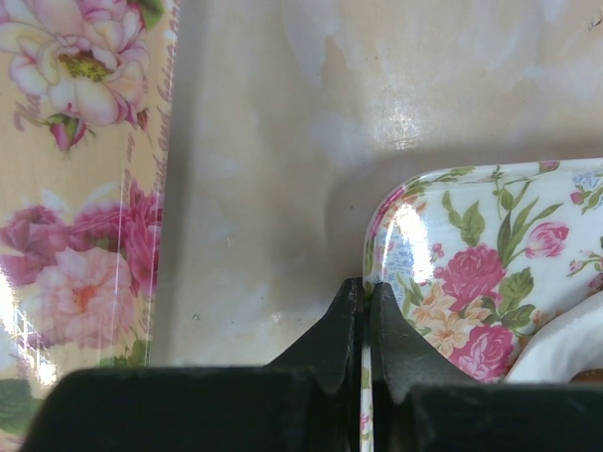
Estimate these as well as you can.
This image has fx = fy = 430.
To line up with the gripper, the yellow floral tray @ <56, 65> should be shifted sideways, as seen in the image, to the right.
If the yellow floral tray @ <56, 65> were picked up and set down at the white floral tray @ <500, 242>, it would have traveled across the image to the right.
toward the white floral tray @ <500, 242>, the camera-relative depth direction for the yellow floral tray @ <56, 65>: farther
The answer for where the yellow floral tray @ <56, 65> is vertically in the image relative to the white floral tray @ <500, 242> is up.
